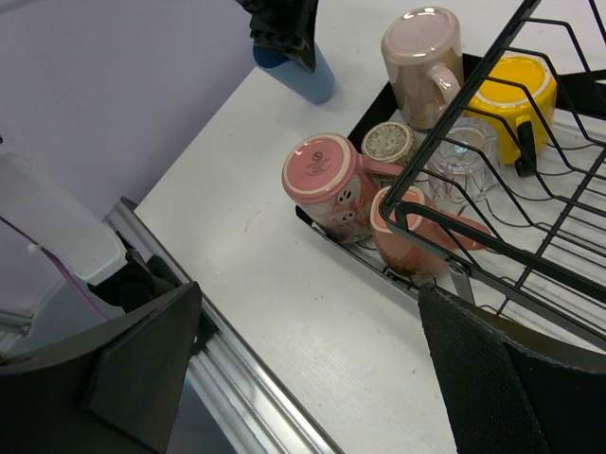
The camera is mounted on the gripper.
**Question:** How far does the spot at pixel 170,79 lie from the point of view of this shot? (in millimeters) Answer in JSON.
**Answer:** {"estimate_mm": 694}

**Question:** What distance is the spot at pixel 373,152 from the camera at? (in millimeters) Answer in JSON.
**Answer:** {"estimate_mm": 457}

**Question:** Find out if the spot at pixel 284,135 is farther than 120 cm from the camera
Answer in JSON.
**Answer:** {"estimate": false}

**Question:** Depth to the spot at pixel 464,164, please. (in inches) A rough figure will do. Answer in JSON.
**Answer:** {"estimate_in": 14}

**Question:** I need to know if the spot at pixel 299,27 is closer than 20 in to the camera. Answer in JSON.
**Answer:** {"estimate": true}

